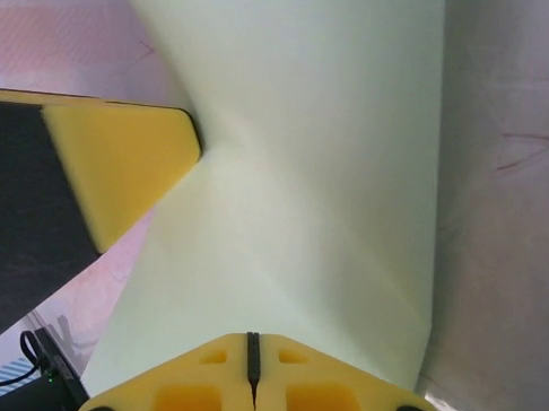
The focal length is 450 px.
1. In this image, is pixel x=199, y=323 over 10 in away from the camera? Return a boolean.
false
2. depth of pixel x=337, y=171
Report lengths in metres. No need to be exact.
0.09 m
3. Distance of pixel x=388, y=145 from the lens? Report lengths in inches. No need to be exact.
3 in
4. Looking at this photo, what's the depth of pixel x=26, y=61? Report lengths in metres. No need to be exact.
0.24 m
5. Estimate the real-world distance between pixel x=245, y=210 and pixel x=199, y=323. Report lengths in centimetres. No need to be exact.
6 cm
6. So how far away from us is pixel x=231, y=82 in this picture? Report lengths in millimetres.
107 mm
